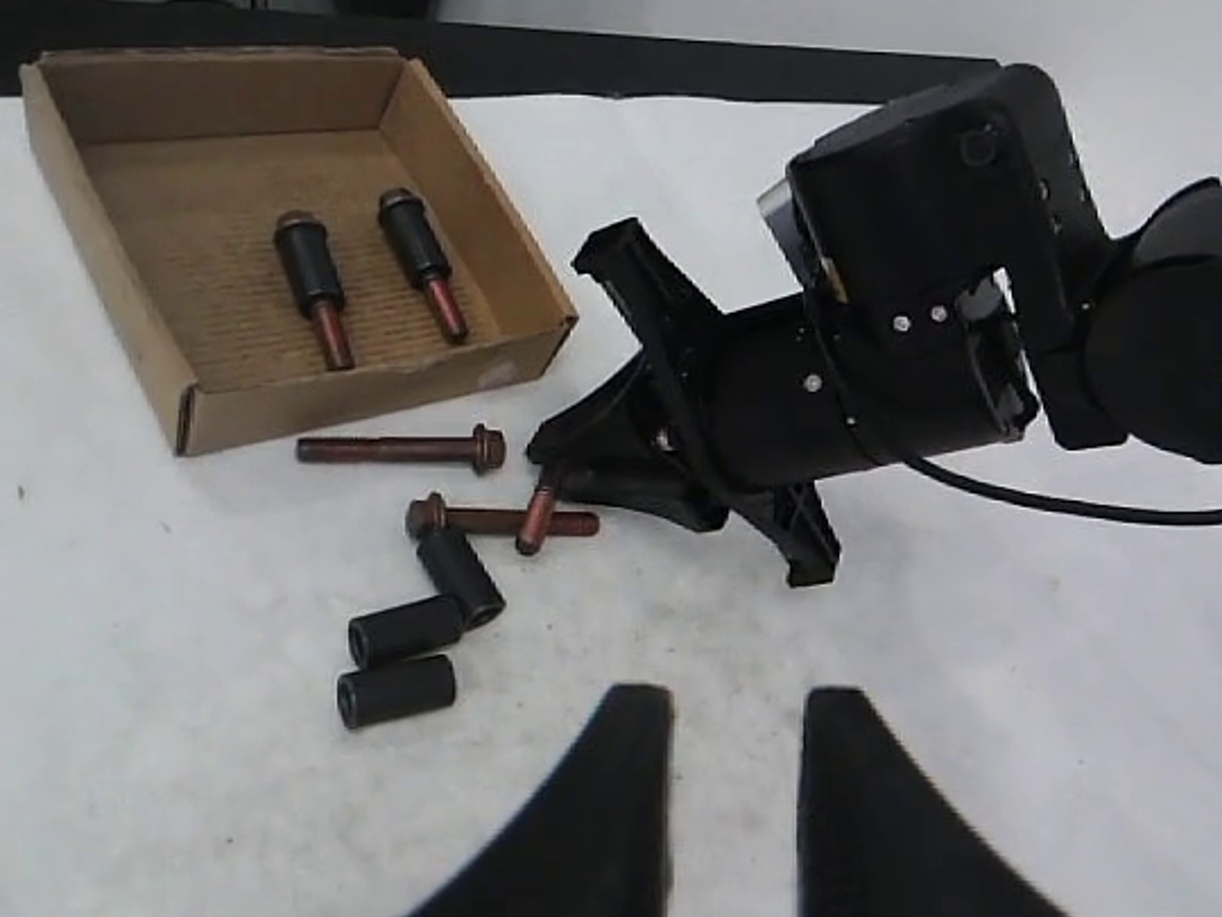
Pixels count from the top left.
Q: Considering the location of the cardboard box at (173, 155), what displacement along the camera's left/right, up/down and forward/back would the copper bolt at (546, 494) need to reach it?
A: 15.4 cm to the left, 13.6 cm up, 2.9 cm forward
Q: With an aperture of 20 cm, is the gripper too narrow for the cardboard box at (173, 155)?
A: No
